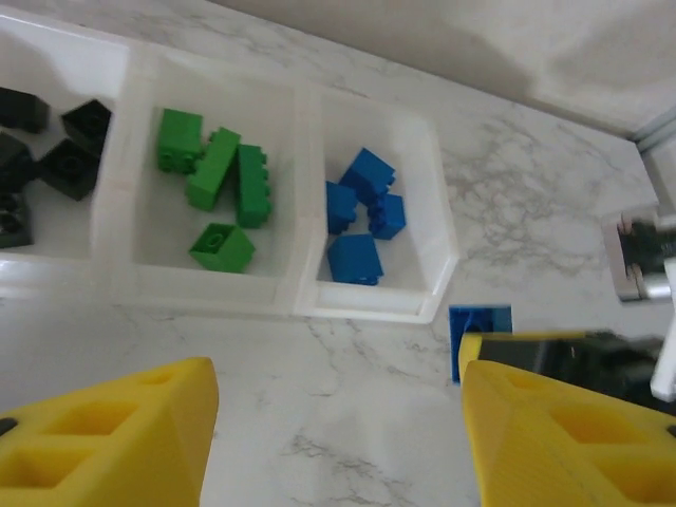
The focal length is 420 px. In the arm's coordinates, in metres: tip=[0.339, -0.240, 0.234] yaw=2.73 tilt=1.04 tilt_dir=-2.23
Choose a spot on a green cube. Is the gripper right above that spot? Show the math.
Green cube: pixel (224, 248)
Where the gripper would land: (214, 433)
Gap right in the picture ≈ -0.015 m, ignoring height (the point only appears right of the landing spot because of the viewpoint)
Gap up in the picture ≈ 0.121 m
Picture right, in the arm's axes = (cos(yaw), sin(yaw)) = (cos(2.73), sin(2.73)) = (-0.916, 0.400)
Picture up, in the arm's axes = (-sin(yaw), cos(yaw)) = (-0.400, -0.916)
Move = gap right * picture right + gap up * picture up = -0.015 * (-0.916, 0.400) + 0.121 * (-0.400, -0.916) = (-0.035, -0.117) m
Goal = tip + move = (0.339, -0.240) + (-0.035, -0.117) = (0.304, -0.357) m
Length of the move = sqrt((-0.035)^2 + (-0.117)^2) = 0.122 m
Lined up (within 0.02 m)? 0.122 >= 0.02, so no
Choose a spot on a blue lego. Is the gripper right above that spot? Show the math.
Blue lego: pixel (353, 254)
Where the gripper would land: (214, 433)
Gap right in the picture ≈ 0.086 m
Gap up in the picture ≈ 0.137 m
Picture right, in the arm's axes = (cos(yaw), sin(yaw)) = (cos(2.73), sin(2.73)) = (-0.916, 0.400)
Picture up, in the arm's axes = (-sin(yaw), cos(yaw)) = (-0.400, -0.916)
Move = gap right * picture right + gap up * picture up = 0.086 * (-0.916, 0.400) + 0.137 * (-0.400, -0.916) = (-0.134, -0.091) m
Goal = tip + move = (0.339, -0.240) + (-0.134, -0.091) = (0.205, -0.331) m
Length of the move = sqrt((-0.134)^2 + (-0.091)^2) = 0.162 m
Lined up (within 0.02 m)? 0.162 >= 0.02, so no
